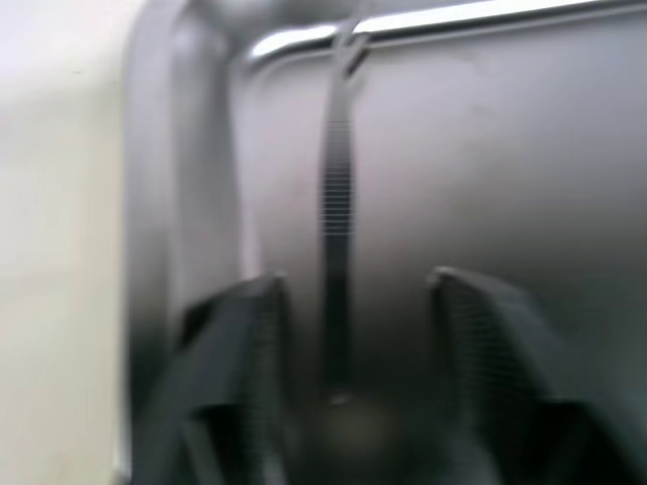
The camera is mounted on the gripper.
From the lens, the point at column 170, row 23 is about 116mm away.
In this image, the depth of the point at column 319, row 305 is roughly 101mm.
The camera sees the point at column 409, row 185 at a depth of 112mm.
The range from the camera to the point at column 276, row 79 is 125mm.
